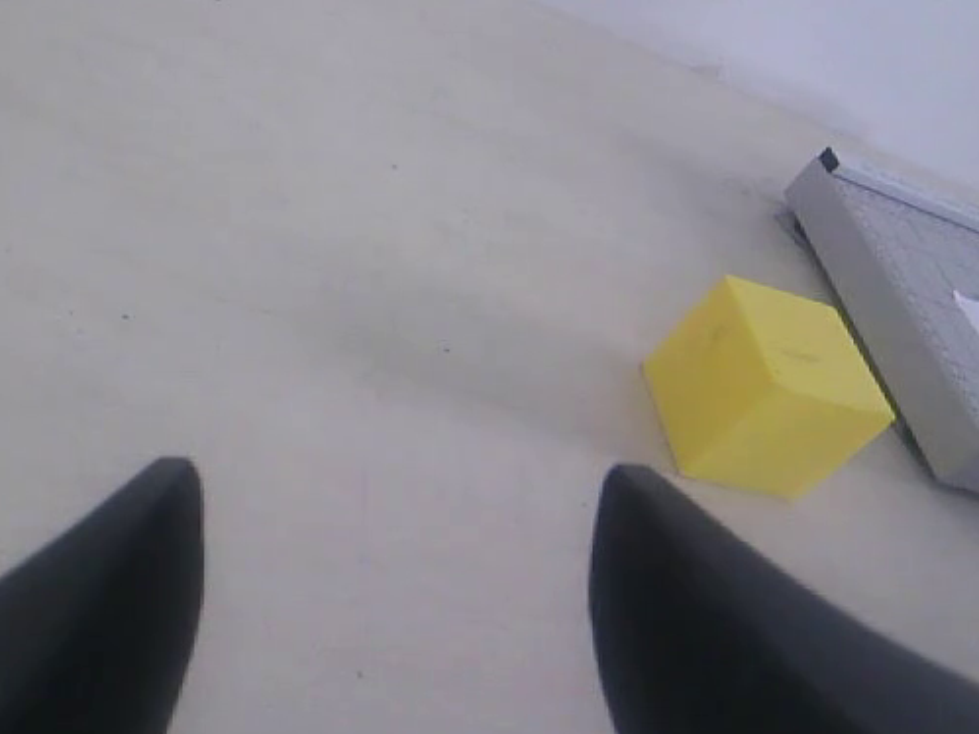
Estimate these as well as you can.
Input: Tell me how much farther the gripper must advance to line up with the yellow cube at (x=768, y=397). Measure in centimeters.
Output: The yellow cube at (x=768, y=397): 21cm.
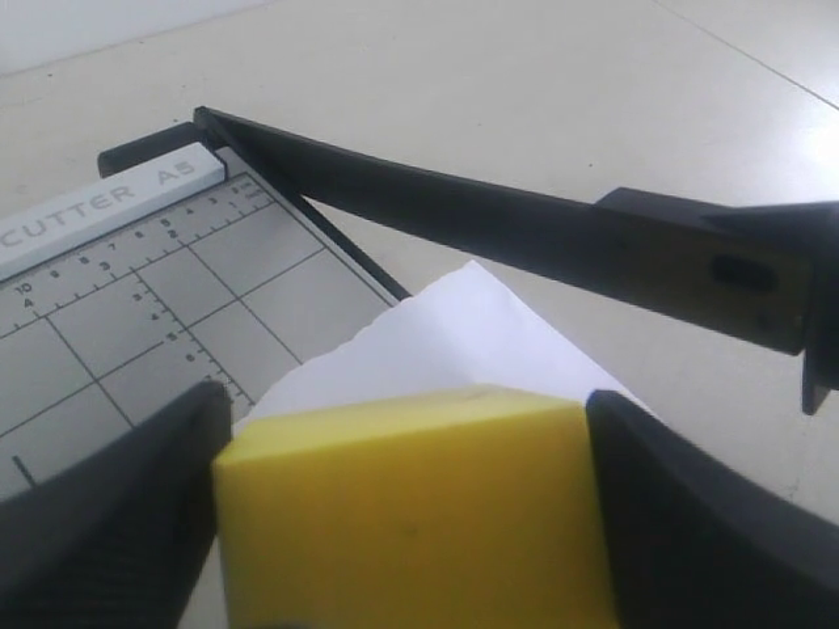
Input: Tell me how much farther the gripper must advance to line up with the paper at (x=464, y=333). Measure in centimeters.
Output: The paper at (x=464, y=333): 10cm.
